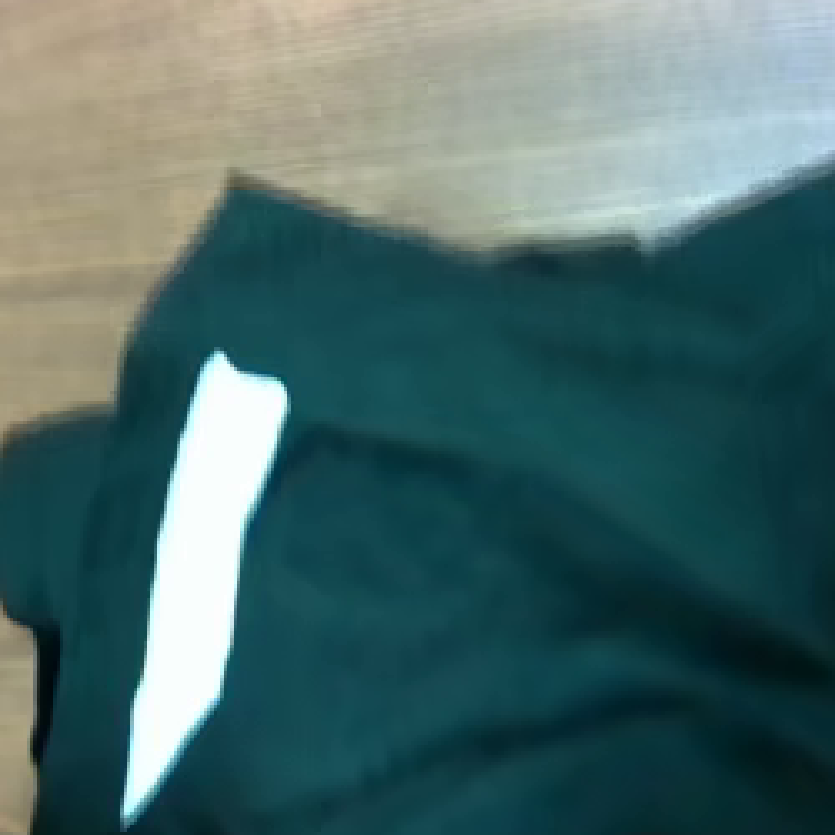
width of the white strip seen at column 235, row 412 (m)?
0.028 m
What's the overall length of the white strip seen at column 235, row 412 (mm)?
141 mm
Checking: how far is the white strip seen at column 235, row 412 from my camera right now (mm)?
334 mm
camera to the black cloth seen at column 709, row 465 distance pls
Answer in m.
0.284 m
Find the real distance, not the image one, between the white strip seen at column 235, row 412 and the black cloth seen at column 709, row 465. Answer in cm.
13.9 cm
